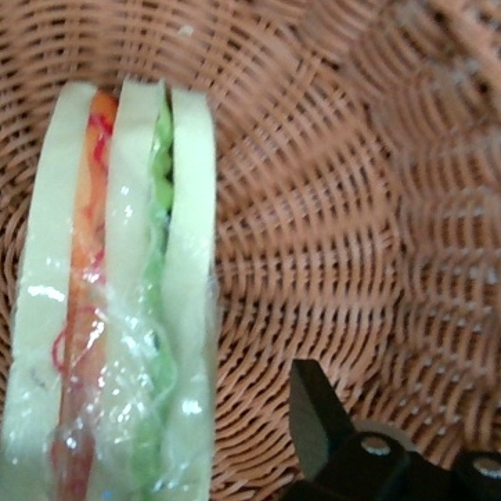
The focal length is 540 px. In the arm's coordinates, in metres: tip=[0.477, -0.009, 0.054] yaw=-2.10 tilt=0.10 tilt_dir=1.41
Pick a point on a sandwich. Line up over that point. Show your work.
Sandwich: at (116, 314)
Spot straight below the gripper: (141, 370)
Offset right in the picture: about -0.003 m
Offset up in the picture: about 0.026 m
Picture right, in the arm's axes = (cos(yaw), sin(yaw)) = (cos(-2.10), sin(-2.10)) = (-0.505, -0.863)
Picture up, in the arm's axes = (-sin(yaw), cos(yaw)) = (0.863, -0.505)
Move = offset right * picture right + offset up * picture up = -0.003 * (-0.505, -0.863) + 0.026 * (0.863, -0.505) = (0.024, -0.011) m
Target = tip + move = (0.477, -0.009) + (0.024, -0.011) = (0.501, -0.020) m
Distance to move = sqrt(0.024^2 + (-0.011)^2) = 0.026 m
Lined up before moving (within 0.02 m)? 0.026 >= 0.02, so no
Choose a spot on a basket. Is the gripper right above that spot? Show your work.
Basket: at (384, 205)
Spot straight below the gripper: (141, 370)
Offset right in the picture: about 0.080 m
Offset up in the picture: about 0.043 m
Picture right, in the arm's axes = (cos(yaw), sin(yaw)) = (cos(-2.10), sin(-2.10)) = (-0.505, -0.863)
Picture up, in the arm's axes = (-sin(yaw), cos(yaw)) = (0.863, -0.505)
Move = offset right * picture right + offset up * picture up = 0.080 * (-0.505, -0.863) + 0.043 * (0.863, -0.505) = (-0.003, -0.091) m
Target = tip + move = (0.477, -0.009) + (-0.003, -0.091) = (0.474, -0.100) m
Distance to move = sqrt((-0.003)^2 + (-0.091)^2) = 0.091 m
Lined up (within 0.02 m)? 0.091 >= 0.02, so no
